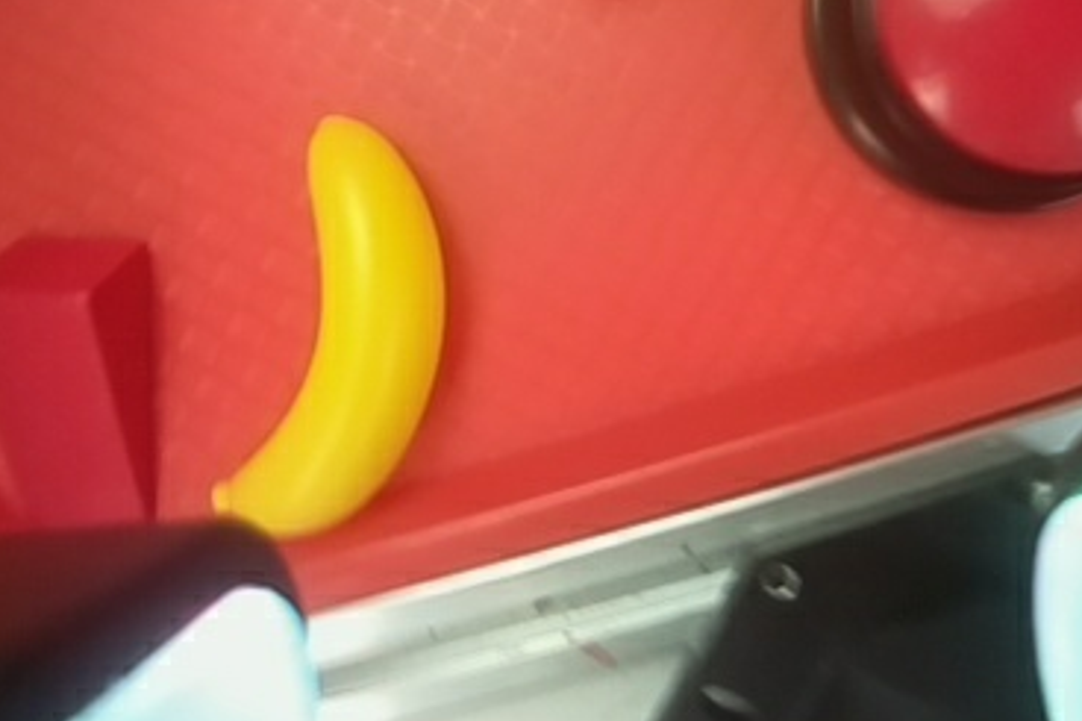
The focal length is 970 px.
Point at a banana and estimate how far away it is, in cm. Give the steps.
Position in the image: (333, 451)
Edges: (296, 538), (400, 158)
Apparent size = sqrt((400 - 296)^2 + (538 - 158)^2) = 394 px
Real size: about 8.3 cm
Depth = focal length * real size / apparent size = 970 * 8.3 / 394 = 20.4 cm
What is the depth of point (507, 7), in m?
0.21
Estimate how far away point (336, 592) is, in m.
0.20
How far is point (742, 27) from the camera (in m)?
0.22
